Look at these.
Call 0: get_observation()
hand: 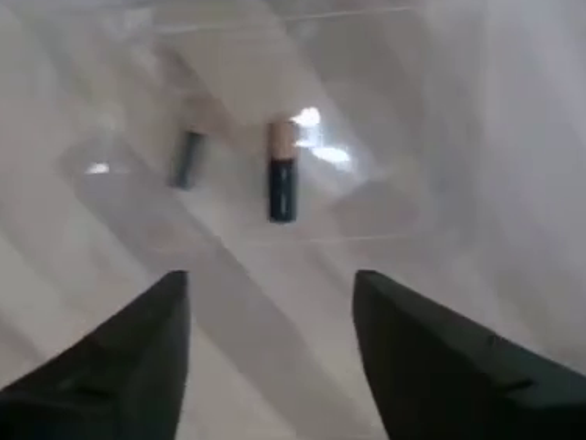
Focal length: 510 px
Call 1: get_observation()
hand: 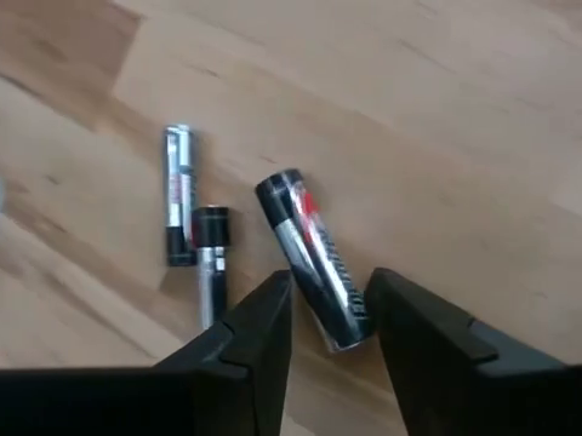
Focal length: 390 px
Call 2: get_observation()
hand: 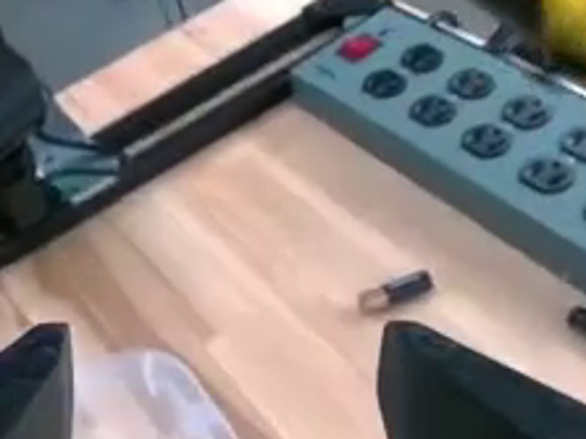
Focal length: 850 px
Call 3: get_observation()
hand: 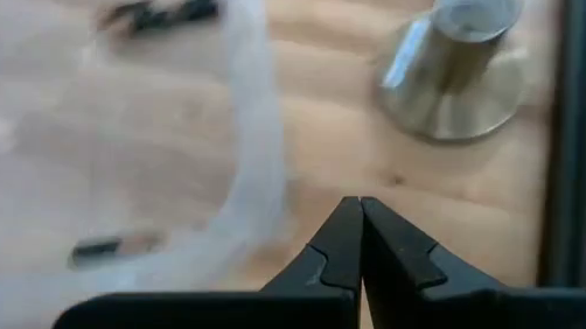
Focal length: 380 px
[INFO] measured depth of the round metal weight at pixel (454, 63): 20.5 cm.
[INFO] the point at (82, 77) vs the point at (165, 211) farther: The point at (82, 77).
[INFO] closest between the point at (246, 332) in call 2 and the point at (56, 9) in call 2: The point at (246, 332) in call 2.
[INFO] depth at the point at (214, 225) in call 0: 26.7 cm.
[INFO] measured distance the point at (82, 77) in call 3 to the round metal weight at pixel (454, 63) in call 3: 28.2 cm.
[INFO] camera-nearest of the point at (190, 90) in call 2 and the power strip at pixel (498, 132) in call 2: The power strip at pixel (498, 132) in call 2.
